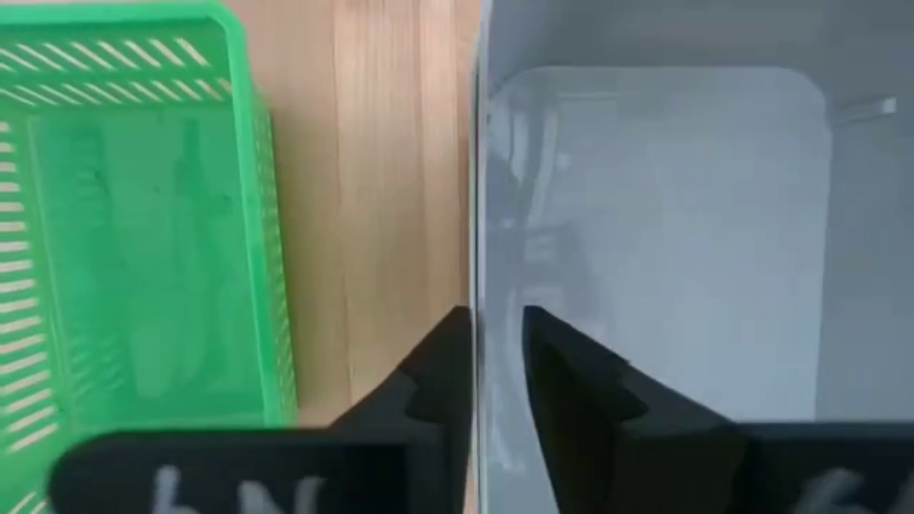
Q: lateral offset of the green basket at pixel [144, 320] from the end effector's fingertips. Report lengths in millimeters. left 126 millimetres
what's the forward distance to the green basket at pixel [144, 320] from the fingertips along the approach axis
Report lengths in millimeters. about 55 millimetres
